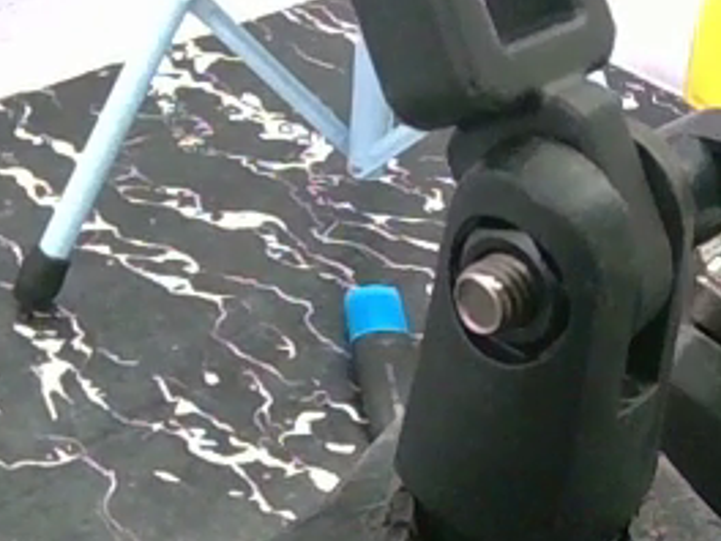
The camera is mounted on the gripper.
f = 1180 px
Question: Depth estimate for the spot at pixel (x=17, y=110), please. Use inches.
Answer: It's 27.0 inches away.

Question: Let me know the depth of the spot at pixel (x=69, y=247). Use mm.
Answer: Maybe 541 millimeters.

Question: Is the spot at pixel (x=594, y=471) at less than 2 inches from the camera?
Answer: No

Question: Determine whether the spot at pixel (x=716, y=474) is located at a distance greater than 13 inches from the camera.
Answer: No

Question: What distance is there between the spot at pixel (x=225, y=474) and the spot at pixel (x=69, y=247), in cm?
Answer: Roughly 13.4 centimeters in a straight line.

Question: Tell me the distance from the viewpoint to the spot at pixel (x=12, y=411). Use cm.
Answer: The depth is 49.7 centimeters.

